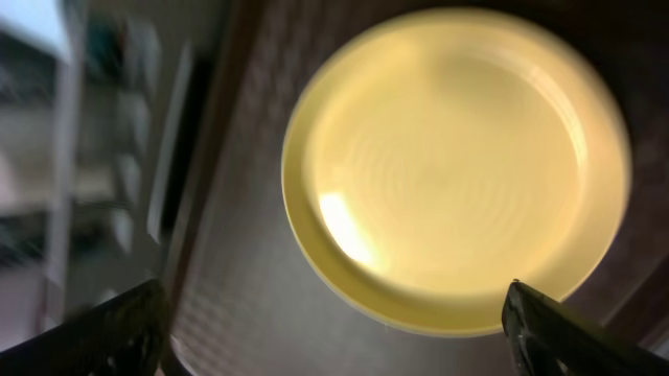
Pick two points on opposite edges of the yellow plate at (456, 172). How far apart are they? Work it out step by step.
Actual span ≈ 19.2 cm
Edge pixels: (300, 243), (610, 96)
Span in the image = sqrt((610 - 300)^2 + (243 - 96)^2) = 343 px
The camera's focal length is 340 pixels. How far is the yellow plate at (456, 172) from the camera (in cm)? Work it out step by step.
Distance = focal length * actual span / span in the image = 340 * 19.2 / 343 = 19.0 cm
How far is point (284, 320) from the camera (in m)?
0.28
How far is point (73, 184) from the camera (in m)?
0.19
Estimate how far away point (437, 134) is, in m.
0.20
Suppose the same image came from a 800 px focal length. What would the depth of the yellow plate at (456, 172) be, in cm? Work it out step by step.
Distance = focal length * actual span / span in the image = 800 * 19.2 / 343 = 44.8 cm
